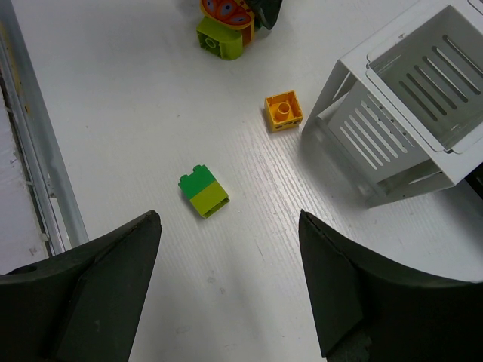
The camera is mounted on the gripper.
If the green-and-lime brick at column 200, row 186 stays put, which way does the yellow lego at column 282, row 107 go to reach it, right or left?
left
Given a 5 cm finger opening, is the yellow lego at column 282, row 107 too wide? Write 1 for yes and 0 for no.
0
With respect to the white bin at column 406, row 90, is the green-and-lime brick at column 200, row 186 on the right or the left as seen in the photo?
left
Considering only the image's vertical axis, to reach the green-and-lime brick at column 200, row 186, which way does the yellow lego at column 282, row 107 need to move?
down
